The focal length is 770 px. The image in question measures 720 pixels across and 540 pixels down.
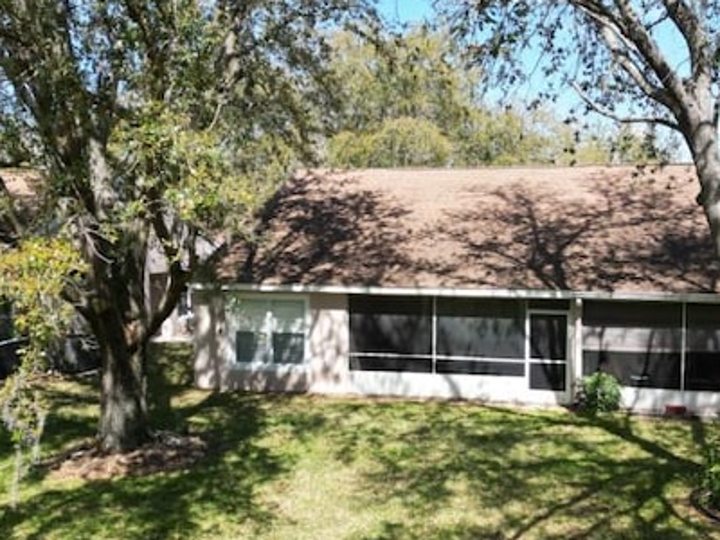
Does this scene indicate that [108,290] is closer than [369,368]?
Yes

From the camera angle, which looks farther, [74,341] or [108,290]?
[74,341]

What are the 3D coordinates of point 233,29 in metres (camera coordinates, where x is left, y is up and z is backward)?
(1.86, 3.56, -11.74)

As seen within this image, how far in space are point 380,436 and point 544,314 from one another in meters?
4.79

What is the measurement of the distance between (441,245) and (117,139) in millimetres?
9935

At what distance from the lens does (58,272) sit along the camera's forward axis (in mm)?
7049

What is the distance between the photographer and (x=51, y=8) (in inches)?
417

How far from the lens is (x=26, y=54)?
10.6m

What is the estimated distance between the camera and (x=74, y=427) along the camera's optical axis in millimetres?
14399

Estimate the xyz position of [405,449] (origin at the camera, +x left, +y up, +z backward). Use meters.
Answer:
(-0.77, -2.99, -12.72)

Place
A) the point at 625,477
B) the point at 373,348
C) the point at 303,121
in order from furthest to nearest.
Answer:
the point at 373,348
the point at 303,121
the point at 625,477

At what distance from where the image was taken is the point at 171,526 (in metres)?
9.43

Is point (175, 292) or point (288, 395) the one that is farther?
point (288, 395)

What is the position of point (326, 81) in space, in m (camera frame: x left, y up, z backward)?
(0.59, 3.44, -14.30)

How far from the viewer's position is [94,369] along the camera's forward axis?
20768 millimetres

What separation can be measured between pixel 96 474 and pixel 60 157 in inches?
179

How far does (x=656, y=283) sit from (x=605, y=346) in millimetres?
1702

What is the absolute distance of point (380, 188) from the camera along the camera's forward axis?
21.2 m

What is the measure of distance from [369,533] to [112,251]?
5.54 m

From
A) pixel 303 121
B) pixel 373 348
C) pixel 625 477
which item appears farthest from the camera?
pixel 373 348

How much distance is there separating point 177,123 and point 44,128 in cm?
277

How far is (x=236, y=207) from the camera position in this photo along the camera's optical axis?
9.84 m

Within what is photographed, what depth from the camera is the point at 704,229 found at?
654 inches
